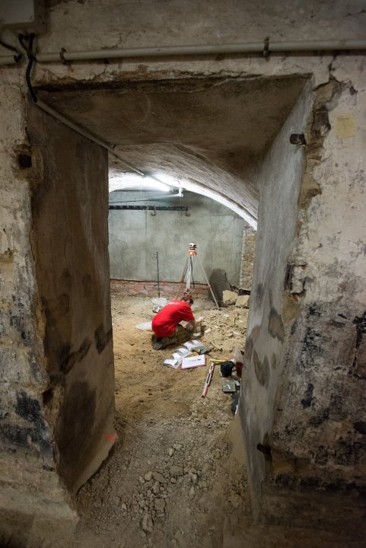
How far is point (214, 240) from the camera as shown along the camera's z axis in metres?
6.94

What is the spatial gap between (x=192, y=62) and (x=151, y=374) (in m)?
3.52

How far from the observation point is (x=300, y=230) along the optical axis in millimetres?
1094

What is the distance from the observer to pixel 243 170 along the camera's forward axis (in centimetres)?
206

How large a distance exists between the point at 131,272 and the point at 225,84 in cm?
676

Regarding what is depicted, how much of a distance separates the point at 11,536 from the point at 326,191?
8.69 ft

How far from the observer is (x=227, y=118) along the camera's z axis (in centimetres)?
134

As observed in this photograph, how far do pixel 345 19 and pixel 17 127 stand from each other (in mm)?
1453

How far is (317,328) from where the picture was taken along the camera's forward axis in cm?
116

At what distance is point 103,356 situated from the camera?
2.15 metres

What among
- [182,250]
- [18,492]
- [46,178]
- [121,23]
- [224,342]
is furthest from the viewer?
[182,250]

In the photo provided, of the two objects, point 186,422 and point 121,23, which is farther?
point 186,422

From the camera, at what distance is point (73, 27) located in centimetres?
107

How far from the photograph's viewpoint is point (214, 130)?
1.51 metres

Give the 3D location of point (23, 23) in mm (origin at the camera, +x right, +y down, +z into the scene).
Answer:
(-666, -1046, 1029)

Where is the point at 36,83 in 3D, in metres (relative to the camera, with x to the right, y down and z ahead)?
(-0.66, -0.86, 1.11)

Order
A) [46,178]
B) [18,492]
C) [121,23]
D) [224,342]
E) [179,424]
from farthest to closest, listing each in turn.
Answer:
1. [224,342]
2. [179,424]
3. [18,492]
4. [46,178]
5. [121,23]

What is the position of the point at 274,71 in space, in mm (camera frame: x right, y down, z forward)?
(374, -830, 1006)

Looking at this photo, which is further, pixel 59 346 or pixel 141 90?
pixel 59 346

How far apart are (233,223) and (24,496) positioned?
6355mm

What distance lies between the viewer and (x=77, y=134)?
5.18ft

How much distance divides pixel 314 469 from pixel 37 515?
1.77 m
